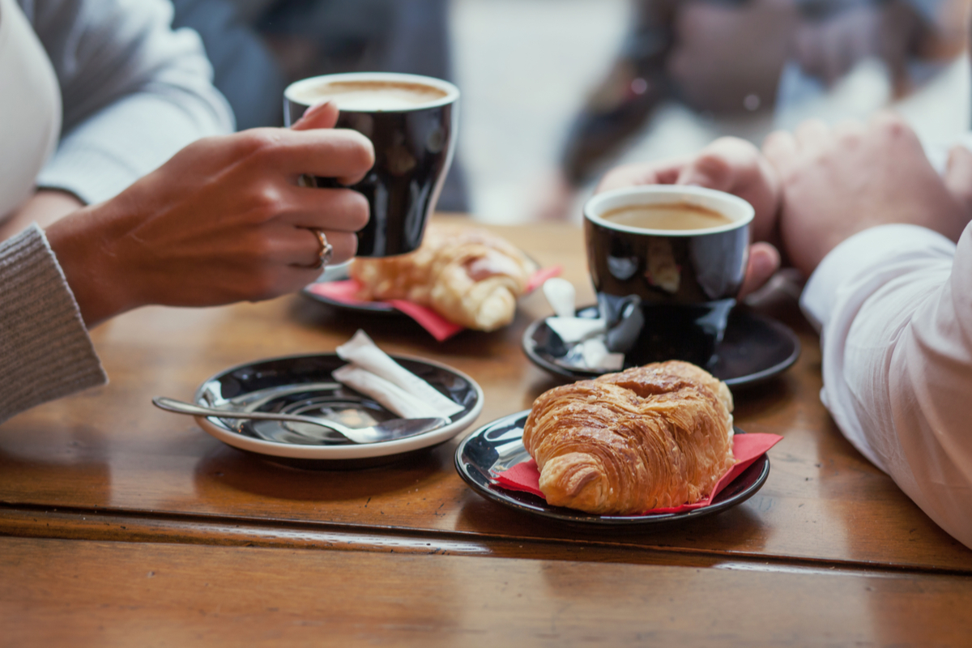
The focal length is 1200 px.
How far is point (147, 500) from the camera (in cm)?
56.5
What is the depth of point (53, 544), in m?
0.535
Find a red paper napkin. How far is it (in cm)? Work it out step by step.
Position in the image: (739, 449)
Edge pixels: (500, 485), (782, 438)
Size in the image = √((782 - 500)² + (485 - 438)²) = 286 px
Physical size ≈ 13.1 cm
Distance from the camera = focal length × physical size / size in the image = 1200 × 13.1 / 286 = 55.0 cm
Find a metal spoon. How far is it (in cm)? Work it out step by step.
Position in the image: (353, 434)
Edge pixels: (151, 399), (446, 423)
Size in the image = √((446 - 151)² + (423 - 399)²) = 296 px
Physical size ≈ 14.5 cm
Distance from the camera = focal length × physical size / size in the image = 1200 × 14.5 / 296 = 58.8 cm
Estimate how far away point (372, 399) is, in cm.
63.8
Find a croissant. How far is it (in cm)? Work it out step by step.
Position in the image: (632, 438)
Edge pixels: (533, 456), (731, 423)
Size in the image = √((731 - 533)² + (456 - 423)²) = 201 px
Physical size ≈ 9.0 cm
Distance from the camera = focal length × physical size / size in the image = 1200 × 9.0 / 201 = 53.7 cm
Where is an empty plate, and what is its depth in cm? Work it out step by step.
Position in the image: (322, 402)
Edge pixels: (194, 400), (478, 412)
Size in the image = √((478 - 194)² + (412 - 400)²) = 284 px
Physical size ≈ 14.9 cm
Distance from the camera = focal length × physical size / size in the image = 1200 × 14.9 / 284 = 63.0 cm
